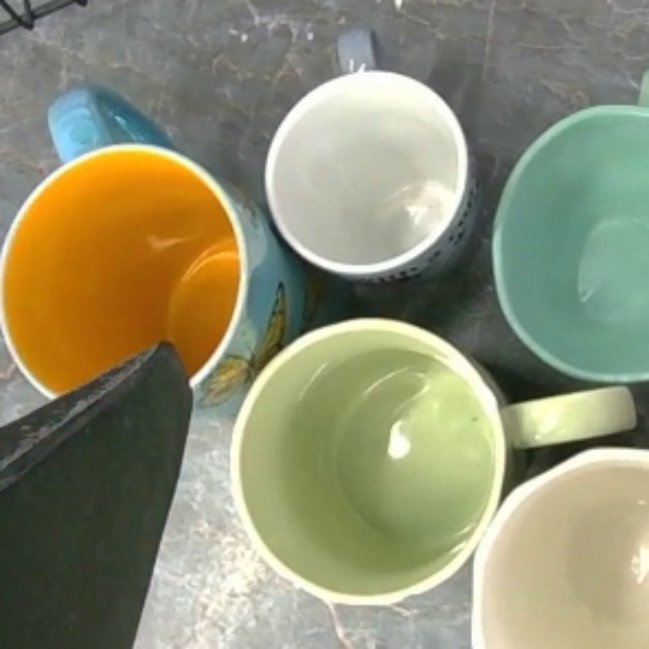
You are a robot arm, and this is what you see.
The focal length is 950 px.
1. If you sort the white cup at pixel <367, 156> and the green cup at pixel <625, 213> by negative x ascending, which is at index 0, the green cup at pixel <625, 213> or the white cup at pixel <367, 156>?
The green cup.
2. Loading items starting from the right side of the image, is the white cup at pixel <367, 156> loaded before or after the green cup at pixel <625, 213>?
After.
